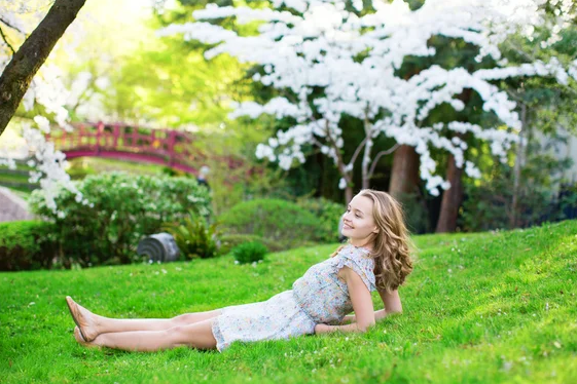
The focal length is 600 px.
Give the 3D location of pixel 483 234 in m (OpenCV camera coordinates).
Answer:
(3.30, 0.72, 10.16)

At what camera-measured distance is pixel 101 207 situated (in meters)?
11.3

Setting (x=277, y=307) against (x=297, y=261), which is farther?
(x=297, y=261)

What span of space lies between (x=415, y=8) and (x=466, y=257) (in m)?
7.15

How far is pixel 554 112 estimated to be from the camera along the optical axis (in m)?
8.47

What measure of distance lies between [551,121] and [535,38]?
1.68 metres

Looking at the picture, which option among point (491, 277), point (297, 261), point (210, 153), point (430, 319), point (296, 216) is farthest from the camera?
point (210, 153)

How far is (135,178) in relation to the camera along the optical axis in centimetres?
1193

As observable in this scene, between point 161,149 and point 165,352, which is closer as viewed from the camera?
point 165,352

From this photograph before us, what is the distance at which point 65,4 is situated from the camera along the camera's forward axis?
4907 millimetres

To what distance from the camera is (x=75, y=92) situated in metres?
33.2

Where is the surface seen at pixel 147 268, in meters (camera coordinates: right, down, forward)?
(-2.04, 1.11, 8.67)

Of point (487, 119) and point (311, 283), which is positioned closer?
point (311, 283)

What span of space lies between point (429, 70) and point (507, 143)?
312cm

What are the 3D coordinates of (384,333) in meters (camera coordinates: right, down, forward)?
(0.62, 0.91, 3.88)

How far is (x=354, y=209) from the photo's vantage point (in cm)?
433

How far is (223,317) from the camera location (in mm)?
4367

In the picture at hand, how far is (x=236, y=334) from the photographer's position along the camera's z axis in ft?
14.1

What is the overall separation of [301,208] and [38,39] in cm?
896

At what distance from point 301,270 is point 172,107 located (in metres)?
21.7

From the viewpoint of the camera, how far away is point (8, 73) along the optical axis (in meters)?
4.75

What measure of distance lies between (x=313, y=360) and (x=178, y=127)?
28.7 m

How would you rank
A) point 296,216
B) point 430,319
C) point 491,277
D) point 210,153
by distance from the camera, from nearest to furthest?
1. point 430,319
2. point 491,277
3. point 296,216
4. point 210,153
